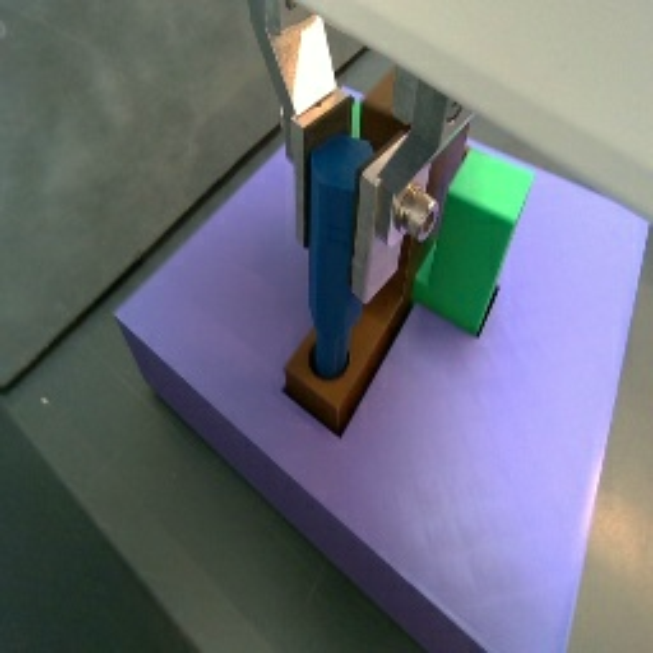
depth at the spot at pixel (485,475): 17cm.
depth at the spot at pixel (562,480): 17cm.
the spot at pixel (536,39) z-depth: 6cm.
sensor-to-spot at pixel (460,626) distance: 14cm.
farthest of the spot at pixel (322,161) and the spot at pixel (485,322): The spot at pixel (485,322).
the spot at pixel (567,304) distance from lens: 21cm.
